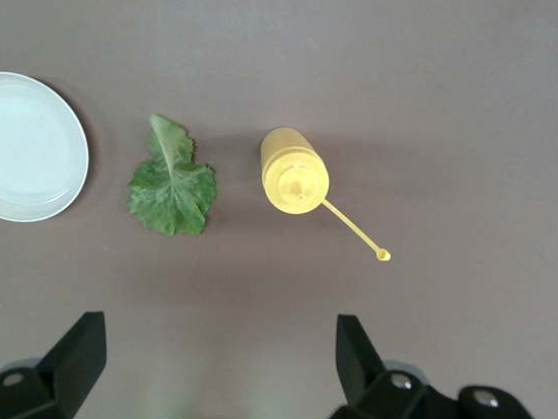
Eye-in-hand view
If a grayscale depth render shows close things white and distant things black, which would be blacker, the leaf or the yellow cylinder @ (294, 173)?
the leaf
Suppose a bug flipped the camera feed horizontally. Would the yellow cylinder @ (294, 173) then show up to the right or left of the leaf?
left
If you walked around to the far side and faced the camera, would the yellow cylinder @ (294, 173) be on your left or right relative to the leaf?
left
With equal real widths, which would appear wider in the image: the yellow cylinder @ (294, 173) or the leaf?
the yellow cylinder
